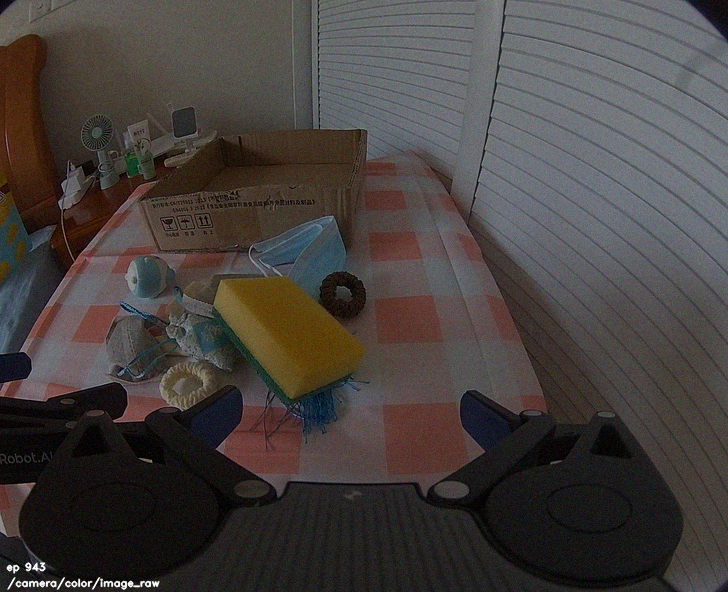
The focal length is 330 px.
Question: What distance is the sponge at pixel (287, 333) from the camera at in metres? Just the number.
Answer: 0.215

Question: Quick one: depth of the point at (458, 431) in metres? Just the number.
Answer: 0.222

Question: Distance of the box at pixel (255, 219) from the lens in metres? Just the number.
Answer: 0.340

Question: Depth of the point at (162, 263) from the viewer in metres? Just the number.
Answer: 0.316

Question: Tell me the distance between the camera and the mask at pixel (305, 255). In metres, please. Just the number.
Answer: 0.309

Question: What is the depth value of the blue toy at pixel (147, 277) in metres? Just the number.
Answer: 0.298

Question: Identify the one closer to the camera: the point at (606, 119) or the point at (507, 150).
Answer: point at (606, 119)

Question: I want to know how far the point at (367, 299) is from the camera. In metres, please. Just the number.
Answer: 0.317

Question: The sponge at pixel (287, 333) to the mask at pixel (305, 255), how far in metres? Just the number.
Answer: 0.115

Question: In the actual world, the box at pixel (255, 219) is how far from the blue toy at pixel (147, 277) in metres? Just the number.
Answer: 0.130

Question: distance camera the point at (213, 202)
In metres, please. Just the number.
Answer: 0.327

